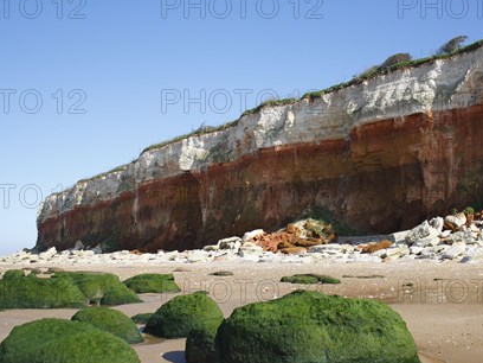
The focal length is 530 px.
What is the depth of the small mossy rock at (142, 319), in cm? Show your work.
Endpoints: (130, 318), (151, 317)
Physical size: about 31.7 cm
Size in the image = sqrt((151 - 130)^2 + (318 - 317)^2) = 21 px
Depth = focal length * physical size / size in the image = 530 * 31.7 / 21 = 800.0 cm
